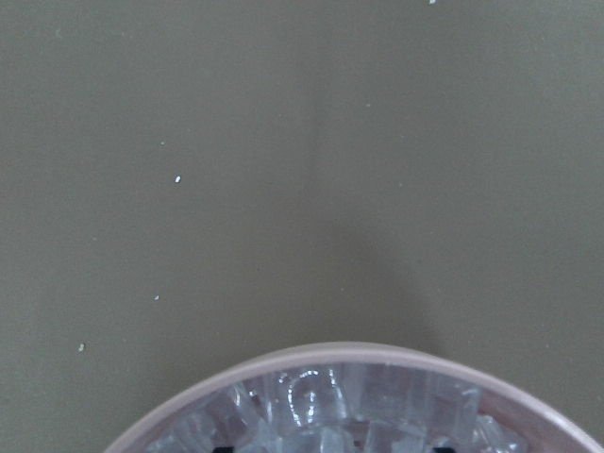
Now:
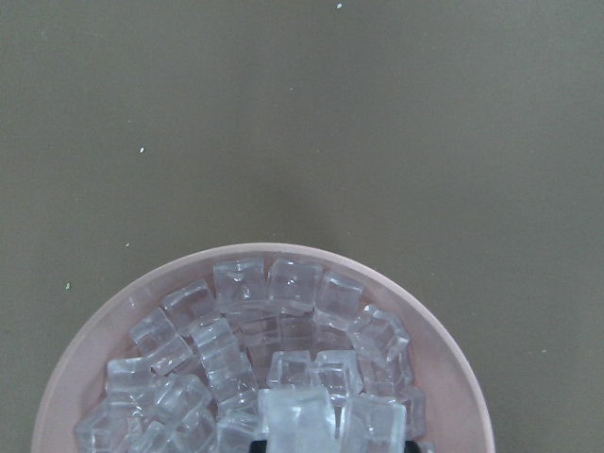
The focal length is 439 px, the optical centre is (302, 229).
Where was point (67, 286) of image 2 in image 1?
[80, 347]
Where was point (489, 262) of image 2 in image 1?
out of view
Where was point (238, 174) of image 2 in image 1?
[298, 211]
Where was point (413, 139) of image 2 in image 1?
[526, 171]
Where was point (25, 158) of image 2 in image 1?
[33, 186]
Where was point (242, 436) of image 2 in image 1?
out of view
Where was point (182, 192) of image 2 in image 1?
[227, 233]
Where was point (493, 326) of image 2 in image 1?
out of view
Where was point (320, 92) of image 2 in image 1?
[406, 108]
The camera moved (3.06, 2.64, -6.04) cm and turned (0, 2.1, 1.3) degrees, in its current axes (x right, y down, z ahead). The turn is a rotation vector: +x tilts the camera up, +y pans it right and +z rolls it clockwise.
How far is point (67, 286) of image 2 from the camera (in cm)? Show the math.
Same point in image 1: (80, 347)
Lens distortion: small
With the camera's turn undone = (80, 347) rotated by (0, -2.1, -1.3) degrees = (62, 355)
Parallax in y = 355 - 286 = 69 px
Pixels from centre = 355 - 229 = 126 px
Depth = (focal length * move down - pixels from centre * move ahead) / parallax = (439 * 2.64 - 126 * (-6.04)) / 69 = (1158.96 - (-761.04)) / 69 = 1920 / 69 = 27.8 cm
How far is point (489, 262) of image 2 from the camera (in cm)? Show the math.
Same point in image 1: out of view, so can't triangulate
Estimated depth: about 28.0 cm
